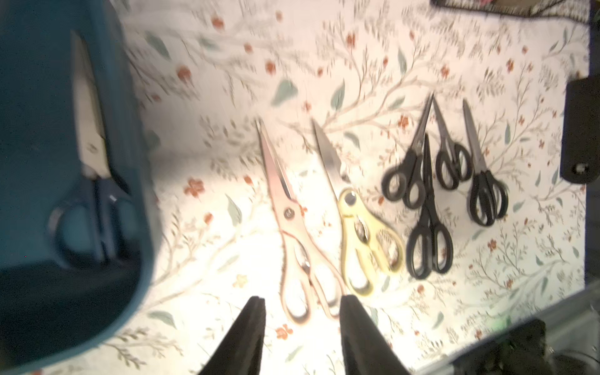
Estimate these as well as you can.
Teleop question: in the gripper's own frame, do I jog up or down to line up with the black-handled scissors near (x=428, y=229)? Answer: down
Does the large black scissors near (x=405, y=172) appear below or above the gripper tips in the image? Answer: Above
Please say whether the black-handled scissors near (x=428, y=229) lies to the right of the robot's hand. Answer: Yep
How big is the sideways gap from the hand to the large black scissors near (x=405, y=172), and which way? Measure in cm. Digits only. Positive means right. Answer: 12.9
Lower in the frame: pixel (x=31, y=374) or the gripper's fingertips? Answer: Pixel (x=31, y=374)
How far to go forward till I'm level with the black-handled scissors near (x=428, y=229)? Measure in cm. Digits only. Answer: 15.8
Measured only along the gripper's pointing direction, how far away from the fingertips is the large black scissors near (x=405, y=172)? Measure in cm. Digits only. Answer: 17.4
